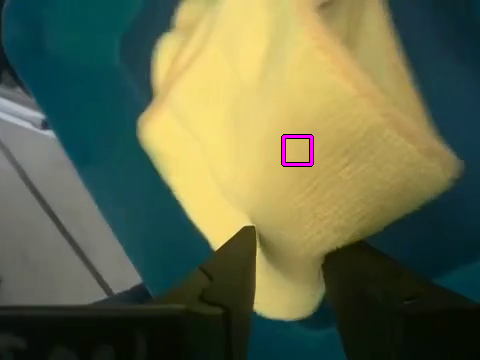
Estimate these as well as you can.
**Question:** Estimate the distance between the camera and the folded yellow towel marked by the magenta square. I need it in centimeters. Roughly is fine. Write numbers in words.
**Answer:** nine centimetres

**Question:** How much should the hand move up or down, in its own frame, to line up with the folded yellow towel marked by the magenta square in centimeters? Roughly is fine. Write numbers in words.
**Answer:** three centimetres up

